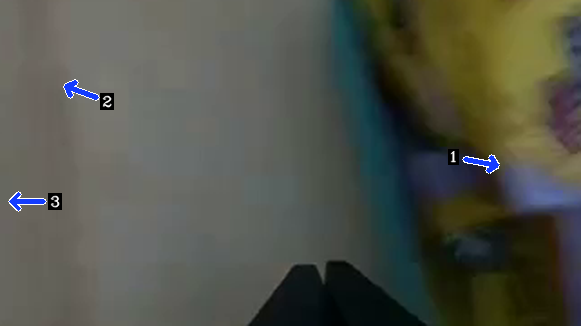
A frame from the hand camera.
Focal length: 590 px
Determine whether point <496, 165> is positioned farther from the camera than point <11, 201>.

no

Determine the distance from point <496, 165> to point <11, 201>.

Looks like 0.103m.

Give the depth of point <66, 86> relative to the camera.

Approximately 0.138m.

